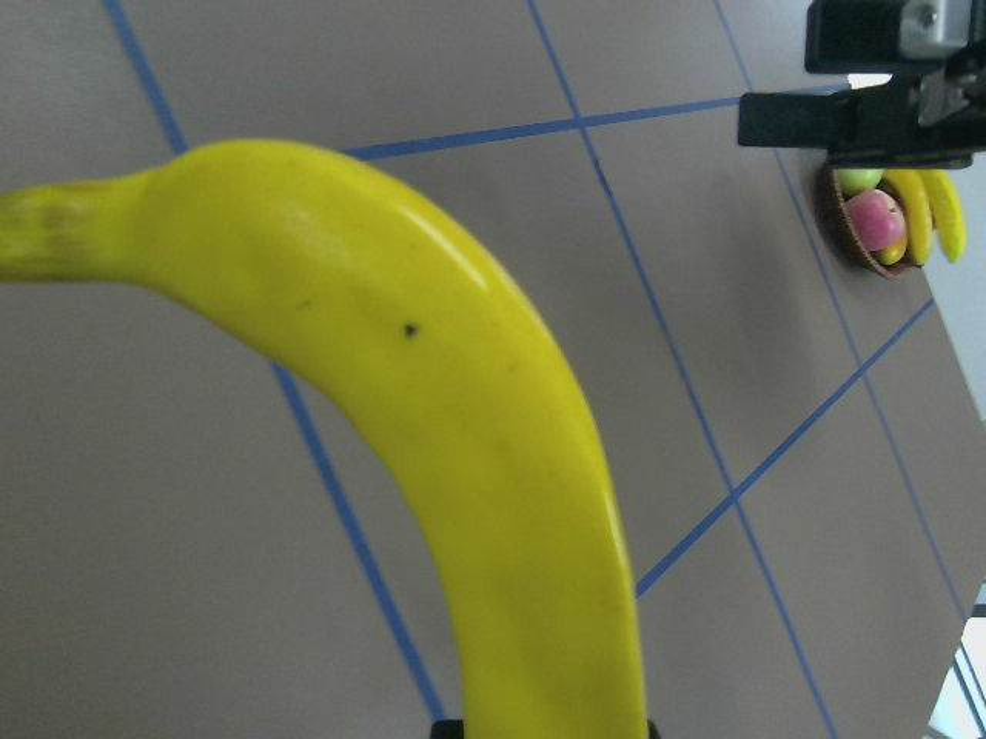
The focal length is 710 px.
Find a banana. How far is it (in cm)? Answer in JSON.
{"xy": [316, 257], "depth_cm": 13.1}
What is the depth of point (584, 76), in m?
0.692
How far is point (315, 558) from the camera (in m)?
0.414
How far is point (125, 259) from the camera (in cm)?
15.2
